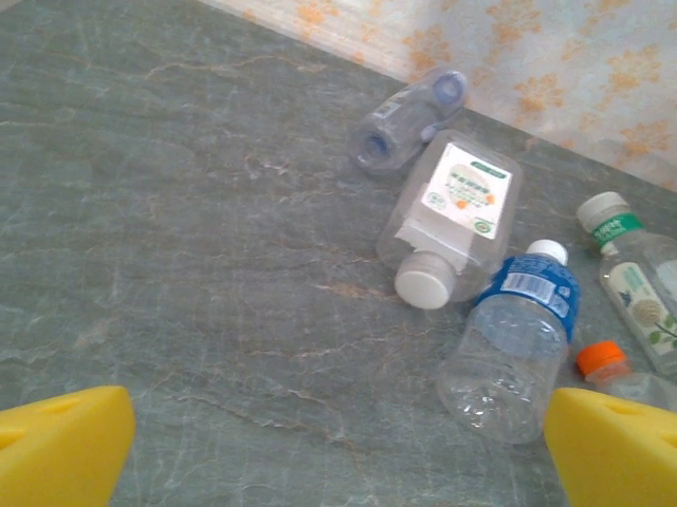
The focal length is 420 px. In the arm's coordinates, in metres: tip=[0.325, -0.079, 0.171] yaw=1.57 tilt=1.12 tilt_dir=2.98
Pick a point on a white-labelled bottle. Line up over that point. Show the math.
White-labelled bottle: at (457, 211)
Spot straight below the gripper: (250, 495)
Gap right in the picture ≈ 0.124 m
Gap up in the picture ≈ 0.182 m
Picture right, in the arm's axes = (cos(yaw), sin(yaw)) = (cos(1.57), sin(1.57)) = (0.001, 1.000)
Picture up, in the arm's axes = (-sin(yaw), cos(yaw)) = (-1.000, 0.001)
Move = gap right × picture right + gap up × picture up = 0.124 × (0.001, 1.000) + 0.182 × (-1.000, 0.001) = (-0.182, 0.124) m
New position = tip + move = (0.325, -0.079) + (-0.182, 0.124) = (0.143, 0.045) m
Distance to move = √((-0.182)² + 0.124²) = 0.220 m
Lined up already (within 0.02 m)? 0.220 ≥ 0.02, so no
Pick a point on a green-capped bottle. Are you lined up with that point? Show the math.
Green-capped bottle: at (635, 279)
Spot straight below the gripper: (250, 495)
Gap right in the picture ≈ 0.294 m
Gap up in the picture ≈ 0.160 m
Picture right, in the arm's axes = (cos(yaw), sin(yaw)) = (cos(1.57), sin(1.57)) = (0.001, 1.000)
Picture up, in the arm's axes = (-sin(yaw), cos(yaw)) = (-1.000, 0.001)
Move = gap right × picture right + gap up × picture up = 0.294 × (0.001, 1.000) + 0.160 × (-1.000, 0.001) = (-0.160, 0.294) m
New position = tip + move = (0.325, -0.079) + (-0.160, 0.294) = (0.165, 0.215) m
Distance to move = √((-0.160)² + 0.294²) = 0.335 m
Lined up (within 0.02 m)? 0.335 ≥ 0.02, so no
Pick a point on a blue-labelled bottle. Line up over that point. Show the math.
Blue-labelled bottle: at (518, 338)
Spot straight below the gripper: (250, 495)
Gap right in the picture ≈ 0.143 m
Gap up in the picture ≈ 0.080 m
Picture right, in the arm's axes = (cos(yaw), sin(yaw)) = (cos(1.57), sin(1.57)) = (0.001, 1.000)
Picture up, in the arm's axes = (-sin(yaw), cos(yaw)) = (-1.000, 0.001)
Move = gap right × picture right + gap up × picture up = 0.143 × (0.001, 1.000) + 0.080 × (-1.000, 0.001) = (-0.080, 0.143) m
New position = tip + move = (0.325, -0.079) + (-0.080, 0.143) = (0.245, 0.064) m
Distance to move = √((-0.080)² + 0.143²) = 0.164 m
Lined up already (within 0.02 m)? 0.164 ≥ 0.02, so no
